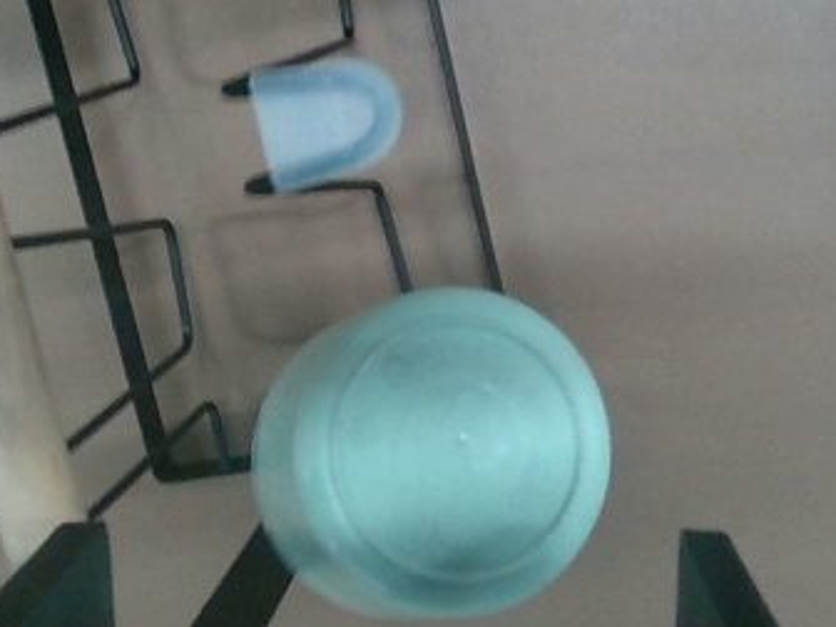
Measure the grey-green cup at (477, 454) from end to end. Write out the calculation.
True span ~ 8.2 cm
Endpoints: (252, 454), (610, 454)
Span in pixels = 610 - 252 = 358 px
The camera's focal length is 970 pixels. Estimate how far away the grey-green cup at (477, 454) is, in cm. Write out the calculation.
Distance from the camera = focal length * true span / span in pixels = 970 * 8.2 / 358 = 22.2 cm
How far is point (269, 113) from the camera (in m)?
0.167
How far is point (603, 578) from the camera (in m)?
0.331
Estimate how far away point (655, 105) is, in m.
0.308
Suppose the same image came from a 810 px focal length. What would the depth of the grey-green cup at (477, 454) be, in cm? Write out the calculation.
Distance from the camera = focal length * true span / span in pixels = 810 * 8.2 / 358 = 18.6 cm
